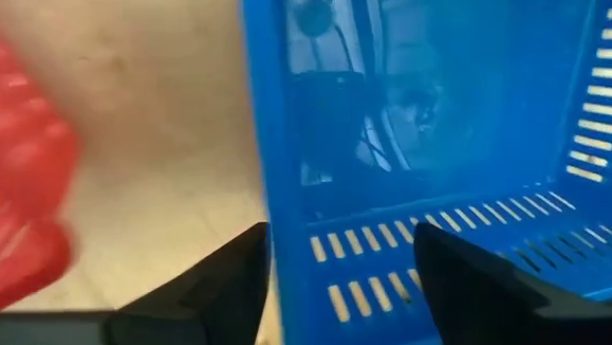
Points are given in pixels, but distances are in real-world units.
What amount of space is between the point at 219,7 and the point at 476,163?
0.454 feet

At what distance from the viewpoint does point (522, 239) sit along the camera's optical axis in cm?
15.5

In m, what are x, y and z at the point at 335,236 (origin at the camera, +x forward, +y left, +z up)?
(0.159, -0.014, -0.030)

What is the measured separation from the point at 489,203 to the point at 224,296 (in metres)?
0.160

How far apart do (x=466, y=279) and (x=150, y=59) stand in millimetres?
113

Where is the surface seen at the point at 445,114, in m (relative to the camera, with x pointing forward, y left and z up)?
(0.159, -0.065, 0.027)

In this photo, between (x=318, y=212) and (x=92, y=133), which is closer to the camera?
(x=92, y=133)

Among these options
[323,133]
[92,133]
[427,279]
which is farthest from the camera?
[323,133]

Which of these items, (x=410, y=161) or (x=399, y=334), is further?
(x=410, y=161)

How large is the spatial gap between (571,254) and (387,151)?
0.303 ft

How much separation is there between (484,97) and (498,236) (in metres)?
0.066

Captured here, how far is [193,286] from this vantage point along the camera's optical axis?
0.209ft

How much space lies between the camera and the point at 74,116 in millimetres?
118

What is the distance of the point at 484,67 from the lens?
0.505ft

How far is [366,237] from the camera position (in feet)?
0.522

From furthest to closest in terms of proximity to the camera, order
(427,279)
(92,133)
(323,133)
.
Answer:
(323,133) → (92,133) → (427,279)

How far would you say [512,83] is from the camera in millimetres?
160

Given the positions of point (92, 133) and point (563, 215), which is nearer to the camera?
point (92, 133)

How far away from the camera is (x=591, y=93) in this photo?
16.6 cm

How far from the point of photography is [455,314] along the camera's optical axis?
0.080 meters

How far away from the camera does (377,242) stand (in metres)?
0.157

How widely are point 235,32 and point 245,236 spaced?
0.073 meters

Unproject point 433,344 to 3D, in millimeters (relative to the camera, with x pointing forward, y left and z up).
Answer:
(117, -45, -60)
